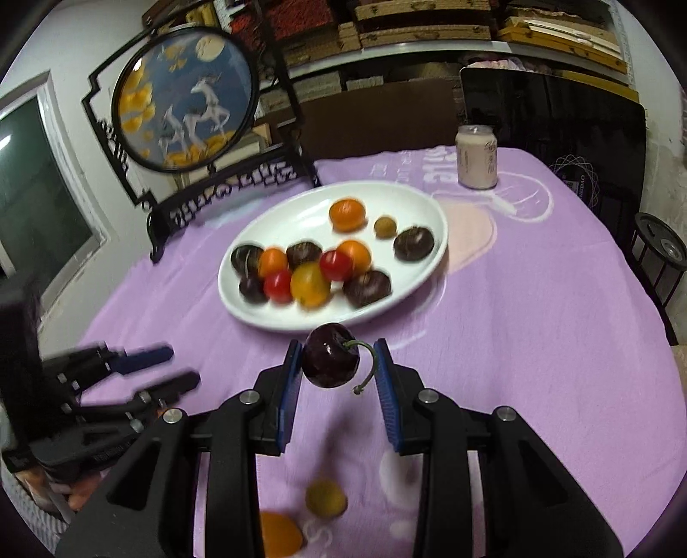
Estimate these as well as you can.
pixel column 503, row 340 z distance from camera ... 16.9cm
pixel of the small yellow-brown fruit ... column 325, row 498
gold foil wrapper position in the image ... no gold foil wrapper in view
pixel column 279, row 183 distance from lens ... 50.3cm
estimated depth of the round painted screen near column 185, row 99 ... 33.5cm
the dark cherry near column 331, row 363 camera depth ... 11.0cm
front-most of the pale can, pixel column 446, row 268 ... pixel column 446, row 268
